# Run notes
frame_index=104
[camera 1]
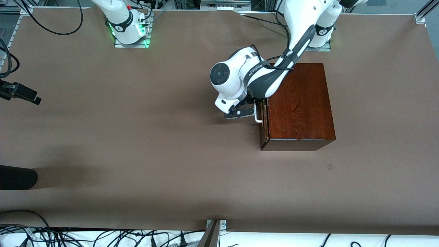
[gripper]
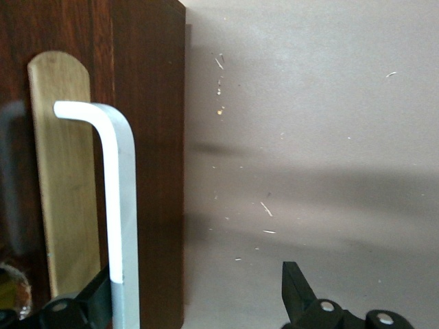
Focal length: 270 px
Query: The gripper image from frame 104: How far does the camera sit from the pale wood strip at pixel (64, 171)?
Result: roughly 13.3 cm
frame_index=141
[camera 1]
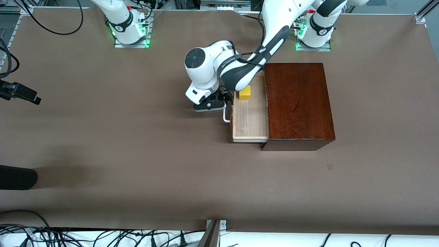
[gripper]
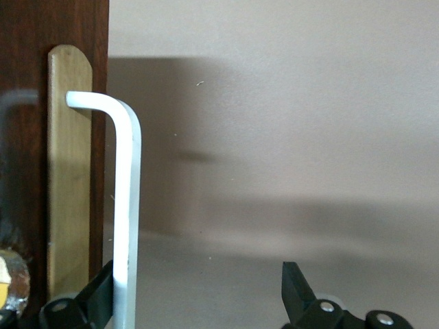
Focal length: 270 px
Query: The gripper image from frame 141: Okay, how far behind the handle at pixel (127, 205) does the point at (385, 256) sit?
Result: roughly 12.7 cm
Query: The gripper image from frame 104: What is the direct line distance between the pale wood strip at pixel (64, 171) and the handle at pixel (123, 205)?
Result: roughly 4.0 cm
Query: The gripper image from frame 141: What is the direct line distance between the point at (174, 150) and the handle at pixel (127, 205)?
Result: roughly 15.4 cm
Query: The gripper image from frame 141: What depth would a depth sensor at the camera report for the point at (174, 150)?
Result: roughly 26.8 cm
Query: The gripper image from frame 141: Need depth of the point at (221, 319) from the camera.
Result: roughly 27.7 cm
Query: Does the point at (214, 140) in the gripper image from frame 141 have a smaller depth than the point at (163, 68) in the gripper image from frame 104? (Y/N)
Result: N
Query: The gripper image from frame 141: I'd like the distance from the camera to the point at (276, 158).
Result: roughly 25.3 cm
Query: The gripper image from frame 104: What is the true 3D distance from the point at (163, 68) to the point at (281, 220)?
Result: roughly 17.1 cm
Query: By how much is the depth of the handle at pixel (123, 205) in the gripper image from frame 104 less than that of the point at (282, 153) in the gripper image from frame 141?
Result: 13.3 cm
